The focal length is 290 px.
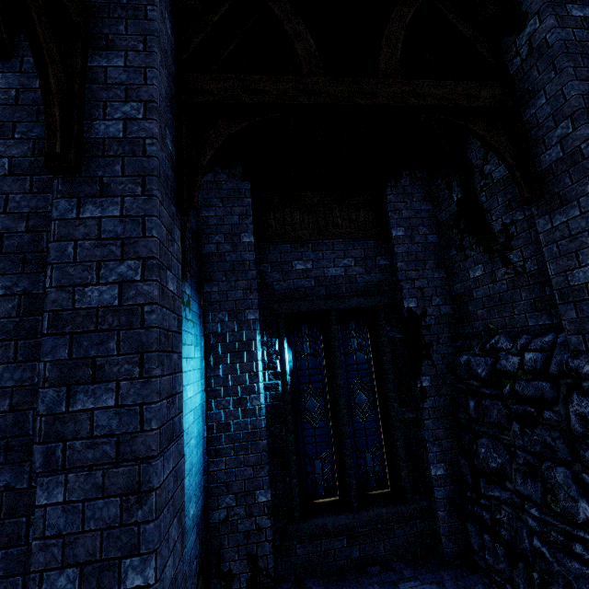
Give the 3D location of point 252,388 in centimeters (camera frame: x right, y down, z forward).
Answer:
(-73, 164, 511)

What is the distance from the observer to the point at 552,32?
3459 millimetres

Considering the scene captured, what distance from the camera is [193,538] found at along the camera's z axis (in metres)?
4.04

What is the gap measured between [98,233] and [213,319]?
305 centimetres

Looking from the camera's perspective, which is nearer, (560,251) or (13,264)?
(13,264)

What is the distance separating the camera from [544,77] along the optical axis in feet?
11.8

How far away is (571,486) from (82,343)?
202 inches

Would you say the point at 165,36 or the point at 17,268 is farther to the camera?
the point at 165,36

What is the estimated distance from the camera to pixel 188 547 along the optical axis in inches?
148

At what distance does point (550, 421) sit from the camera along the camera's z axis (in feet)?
11.6

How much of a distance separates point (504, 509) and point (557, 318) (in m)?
2.87

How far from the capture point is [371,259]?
6.16 m

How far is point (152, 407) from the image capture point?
7.09ft

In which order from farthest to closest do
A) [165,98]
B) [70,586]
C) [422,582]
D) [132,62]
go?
1. [422,582]
2. [165,98]
3. [132,62]
4. [70,586]

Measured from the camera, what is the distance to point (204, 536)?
15.4 feet

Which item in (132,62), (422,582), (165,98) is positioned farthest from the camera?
(422,582)

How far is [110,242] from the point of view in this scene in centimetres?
237

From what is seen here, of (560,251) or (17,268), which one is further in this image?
(560,251)

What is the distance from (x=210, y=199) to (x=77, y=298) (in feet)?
13.0

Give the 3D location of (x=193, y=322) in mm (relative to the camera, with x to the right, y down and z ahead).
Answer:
(-1684, 469, 4922)

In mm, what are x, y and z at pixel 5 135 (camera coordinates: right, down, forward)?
(-2700, -1486, 2756)

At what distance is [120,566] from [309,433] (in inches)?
160

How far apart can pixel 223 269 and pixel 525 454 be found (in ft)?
17.5
